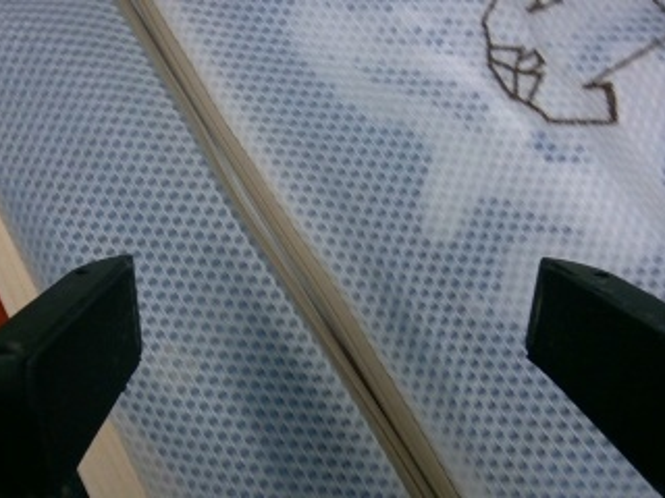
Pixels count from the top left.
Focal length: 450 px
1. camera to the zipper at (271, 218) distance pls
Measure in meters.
Approximately 0.152 m.
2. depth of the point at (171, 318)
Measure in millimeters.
About 145 mm from the camera.
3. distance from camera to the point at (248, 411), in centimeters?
Roughly 14.1 cm.
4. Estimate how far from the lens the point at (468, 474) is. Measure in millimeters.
Around 146 mm.
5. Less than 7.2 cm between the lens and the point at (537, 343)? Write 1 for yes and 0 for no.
0
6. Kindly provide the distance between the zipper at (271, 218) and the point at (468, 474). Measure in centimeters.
10.3 cm
